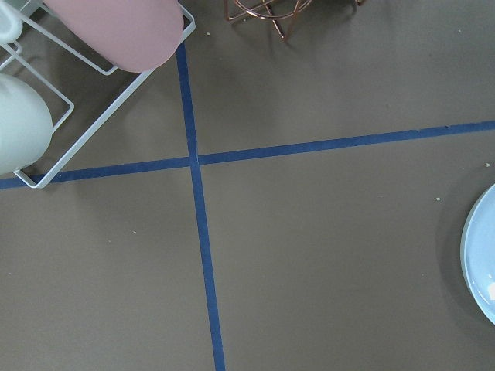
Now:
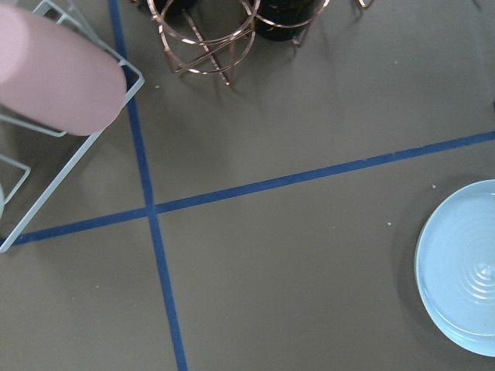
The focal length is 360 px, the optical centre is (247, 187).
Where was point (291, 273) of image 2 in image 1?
[330, 239]
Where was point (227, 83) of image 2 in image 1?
[282, 36]
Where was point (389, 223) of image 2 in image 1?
[438, 199]
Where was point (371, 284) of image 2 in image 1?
[412, 258]
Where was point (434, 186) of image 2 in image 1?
[488, 165]
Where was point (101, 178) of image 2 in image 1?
[145, 123]
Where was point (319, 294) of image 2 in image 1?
[358, 263]
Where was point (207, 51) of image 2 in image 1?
[264, 1]
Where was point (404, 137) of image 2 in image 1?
[462, 111]
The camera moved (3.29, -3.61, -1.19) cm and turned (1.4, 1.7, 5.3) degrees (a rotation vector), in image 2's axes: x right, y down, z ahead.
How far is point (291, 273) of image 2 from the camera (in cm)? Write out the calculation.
Same point in image 1: (330, 239)
Lens distortion: small
Corrected for the turn = (330, 239) rotated by (-1.4, -1.7, -5.3) degrees = (324, 240)
Parallax in x = 324 - 291 = 33 px
Pixels from centre = 324 - 247 = 77 px
Depth = (focal length · move right - pixels from centre · move ahead) / parallax = (360 · 3.29 - 77 · (-1.19)) / 33 = (1184.4 - (-91.63)) / 33 = 1276.03 / 33 = 38.7 cm
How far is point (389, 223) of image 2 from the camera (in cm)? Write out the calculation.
Same point in image 1: (438, 199)
Lens distortion: small
Corrected for the turn = (438, 199) rotated by (-1.4, -1.7, -5.3) degrees = (425, 191)
Parallax in x = 425 - 389 = 36 px
Pixels from centre = 425 - 247 = 178 px
Depth = (focal length · move right - pixels from centre · move ahead) / parallax = (360 · 3.29 - 178 · (-1.19)) / 36 = (1184.4 - (-211.82)) / 36 = 1396.22 / 36 = 38.8 cm
